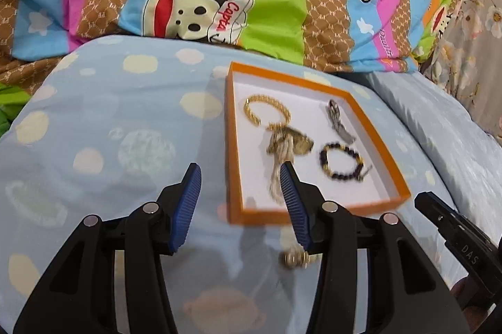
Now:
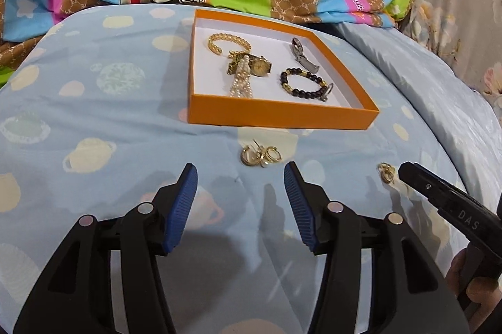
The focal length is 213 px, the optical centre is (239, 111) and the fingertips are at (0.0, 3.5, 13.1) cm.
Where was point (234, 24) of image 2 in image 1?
[271, 81]
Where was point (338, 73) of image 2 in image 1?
[373, 145]
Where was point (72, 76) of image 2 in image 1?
[89, 141]
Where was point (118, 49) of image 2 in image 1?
[141, 107]
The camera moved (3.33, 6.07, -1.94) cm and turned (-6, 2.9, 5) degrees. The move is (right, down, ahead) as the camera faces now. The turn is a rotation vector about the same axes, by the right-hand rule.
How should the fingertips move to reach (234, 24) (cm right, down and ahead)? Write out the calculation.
In image 1: (271, 81)
Lens distortion: too large to triangulate
Depth ≈ 31.7 cm
Right of the camera ≈ -0.8 cm
Down from the camera ≈ -13.8 cm
Offset = (right, down, depth) - fingertips = (-0.8, -13.8, 31.7) - (0.0, 3.5, 13.1) = (-0.8, -17.3, 18.6) cm
Between the fingers? no
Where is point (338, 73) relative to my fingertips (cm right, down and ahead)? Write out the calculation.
In image 1: (373, 145)
Lens distortion: too large to triangulate
Depth ≈ 28.0 cm
Right of the camera ≈ 14.2 cm
Down from the camera ≈ -5.4 cm
Offset = (right, down, depth) - fingertips = (14.2, -5.4, 28.0) - (0.0, 3.5, 13.1) = (14.2, -8.9, 14.9) cm
Between the fingers? no
